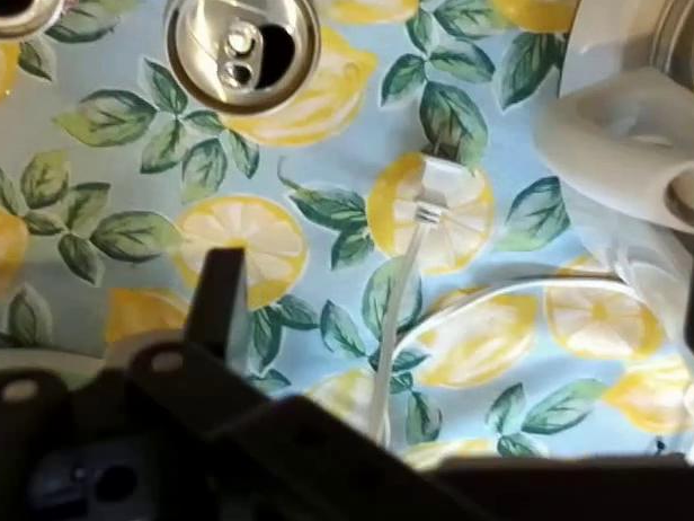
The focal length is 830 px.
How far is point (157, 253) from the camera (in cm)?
48.8
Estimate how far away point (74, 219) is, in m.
0.480
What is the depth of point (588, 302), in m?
0.501
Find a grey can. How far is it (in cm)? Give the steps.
Pixel: (240, 16)
Opposite edges: (166, 33), (317, 15)
Apparent span = √((317 - 166)² + (33 - 15)²) = 152 px
Actual span ≈ 5.3 cm
Distance from the camera = focal length × actual span / apparent span = 830 × 5.3 / 152 = 28.9 cm
